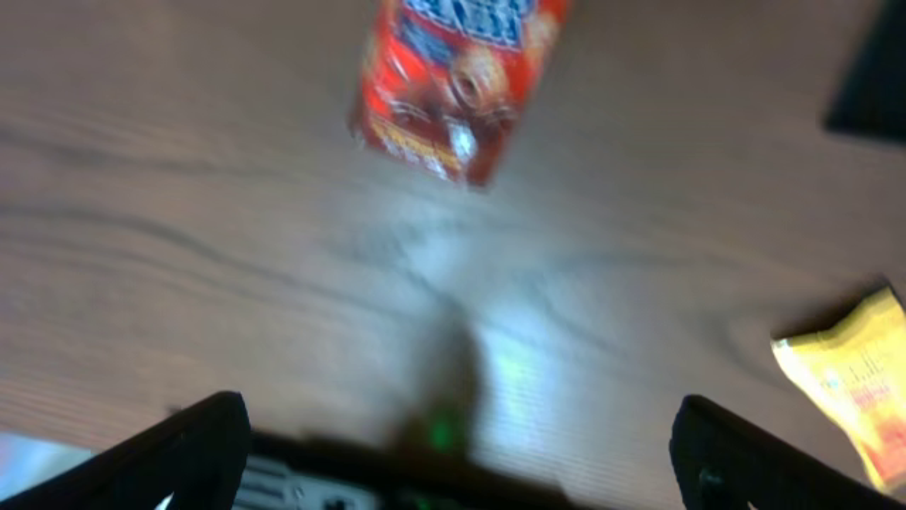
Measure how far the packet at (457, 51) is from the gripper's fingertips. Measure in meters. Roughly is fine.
approximately 0.15 m
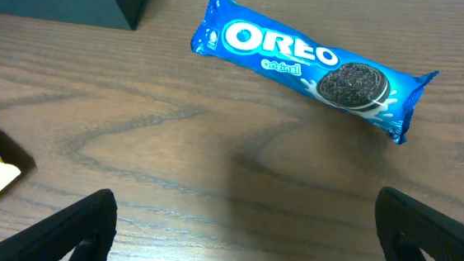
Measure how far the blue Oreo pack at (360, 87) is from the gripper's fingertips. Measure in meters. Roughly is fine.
approximately 0.13 m
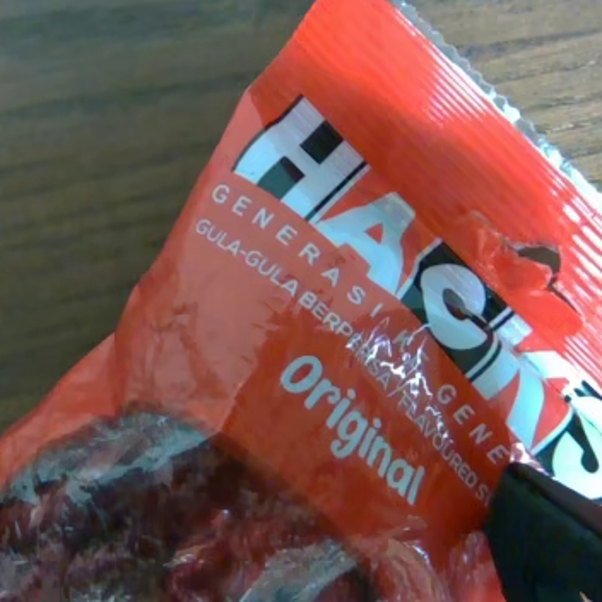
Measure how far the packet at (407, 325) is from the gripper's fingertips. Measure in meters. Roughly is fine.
approximately 0.04 m
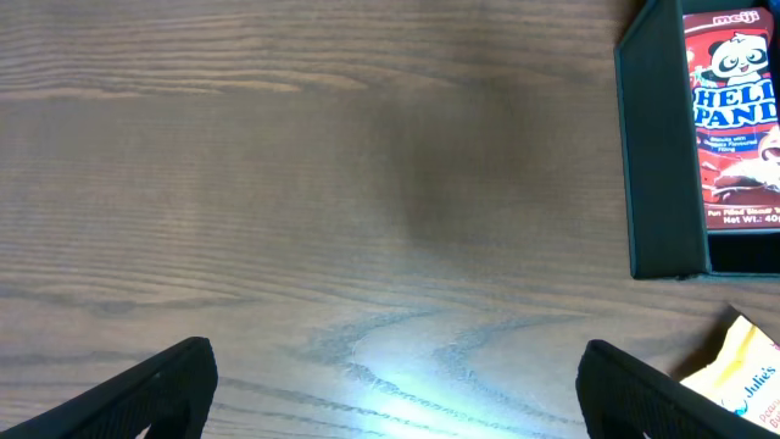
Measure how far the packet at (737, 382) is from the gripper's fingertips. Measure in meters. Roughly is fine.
approximately 0.28 m
